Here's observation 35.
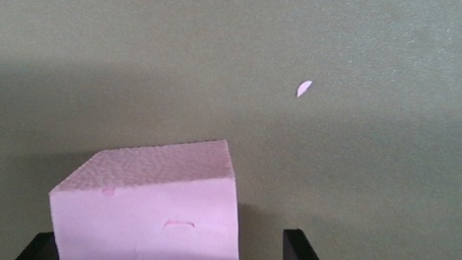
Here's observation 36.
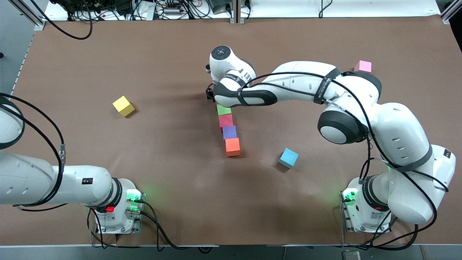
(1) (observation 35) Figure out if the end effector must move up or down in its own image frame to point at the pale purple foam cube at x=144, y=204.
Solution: Up
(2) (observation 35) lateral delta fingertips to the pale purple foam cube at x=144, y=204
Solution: Left by 0.2 in
